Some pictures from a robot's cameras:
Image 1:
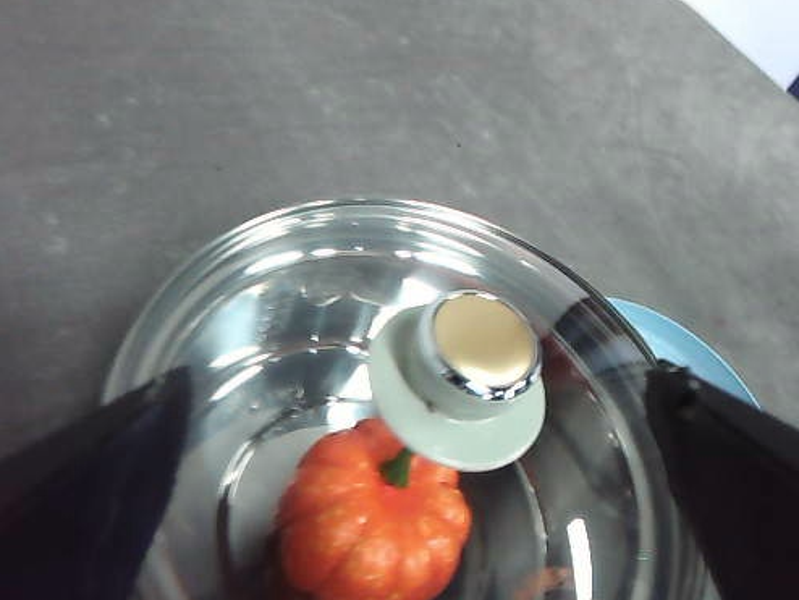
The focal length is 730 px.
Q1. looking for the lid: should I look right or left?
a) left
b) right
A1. a) left

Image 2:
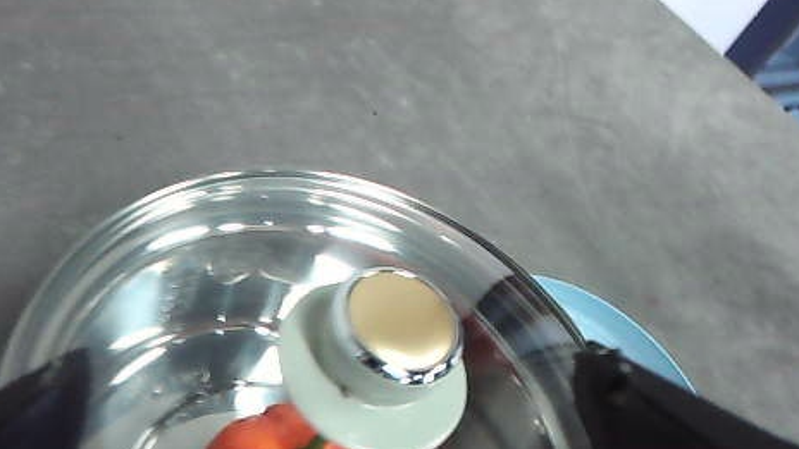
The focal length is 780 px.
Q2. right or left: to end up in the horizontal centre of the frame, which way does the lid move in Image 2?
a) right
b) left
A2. a) right

